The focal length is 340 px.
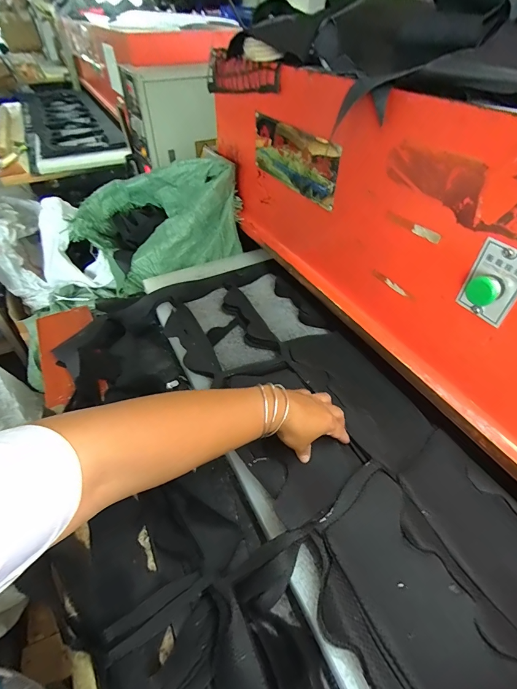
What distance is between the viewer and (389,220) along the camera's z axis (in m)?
0.502

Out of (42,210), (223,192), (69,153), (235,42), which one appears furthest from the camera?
(69,153)

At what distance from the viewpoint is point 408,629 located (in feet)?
1.162

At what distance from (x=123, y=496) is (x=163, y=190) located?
81.1 centimetres

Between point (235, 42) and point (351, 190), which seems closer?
point (351, 190)

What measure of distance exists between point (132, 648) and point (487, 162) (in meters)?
0.612

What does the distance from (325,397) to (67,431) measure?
0.341 meters

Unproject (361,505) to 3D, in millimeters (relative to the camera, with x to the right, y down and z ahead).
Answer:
(131, 205, 437)

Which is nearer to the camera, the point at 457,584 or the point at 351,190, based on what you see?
the point at 457,584

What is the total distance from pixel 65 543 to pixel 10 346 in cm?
134.7

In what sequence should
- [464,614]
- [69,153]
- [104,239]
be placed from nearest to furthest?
[464,614]
[104,239]
[69,153]

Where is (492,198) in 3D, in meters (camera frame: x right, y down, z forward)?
(0.251, -0.157, 0.368)

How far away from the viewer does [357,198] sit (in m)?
0.550

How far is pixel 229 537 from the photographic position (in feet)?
1.541

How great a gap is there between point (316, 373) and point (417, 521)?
10.18 inches

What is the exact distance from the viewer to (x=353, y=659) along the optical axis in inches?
14.01

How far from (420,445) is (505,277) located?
0.253 meters

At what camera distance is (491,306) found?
1.337 ft

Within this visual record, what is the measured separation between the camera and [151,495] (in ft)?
1.563

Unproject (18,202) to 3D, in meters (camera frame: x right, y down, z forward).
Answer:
(-0.964, -0.572, 1.379)

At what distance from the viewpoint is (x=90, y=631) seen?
340 millimetres

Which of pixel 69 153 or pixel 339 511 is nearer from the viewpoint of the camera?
pixel 339 511

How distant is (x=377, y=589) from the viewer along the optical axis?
1.246 ft
